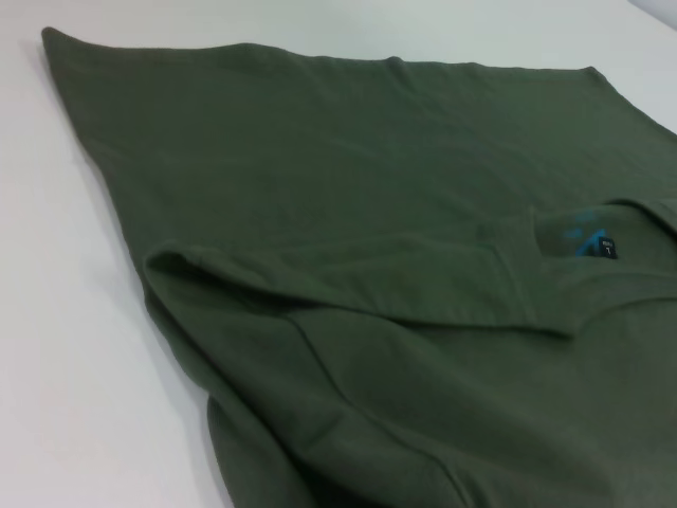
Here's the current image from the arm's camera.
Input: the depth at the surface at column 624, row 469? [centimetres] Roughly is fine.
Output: 26 cm
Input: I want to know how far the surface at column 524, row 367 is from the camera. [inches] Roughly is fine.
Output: 12 in
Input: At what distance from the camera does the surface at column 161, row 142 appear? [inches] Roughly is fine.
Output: 14 in
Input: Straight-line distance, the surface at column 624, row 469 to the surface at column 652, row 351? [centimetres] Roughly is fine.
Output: 9 cm
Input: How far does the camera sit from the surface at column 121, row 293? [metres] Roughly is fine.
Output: 0.27 m
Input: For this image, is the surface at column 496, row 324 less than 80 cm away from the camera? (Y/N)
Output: Y
